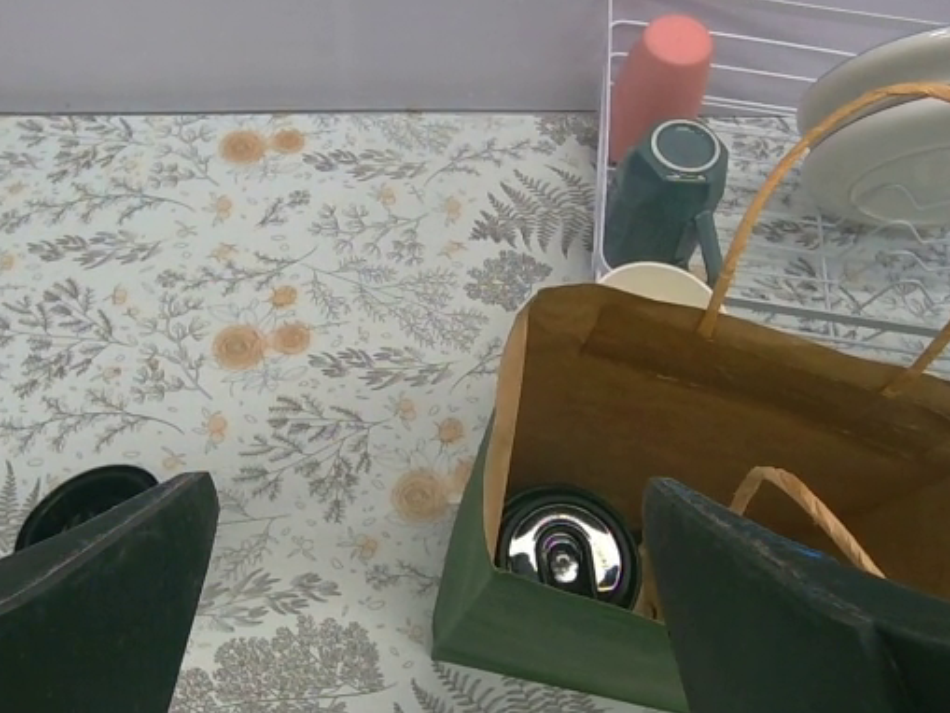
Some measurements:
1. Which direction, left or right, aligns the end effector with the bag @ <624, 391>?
Right, I think.
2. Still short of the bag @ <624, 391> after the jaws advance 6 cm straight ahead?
Yes
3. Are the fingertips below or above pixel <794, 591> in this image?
The fingertips appear above pixel <794, 591> in the image.
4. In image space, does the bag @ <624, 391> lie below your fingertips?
No.
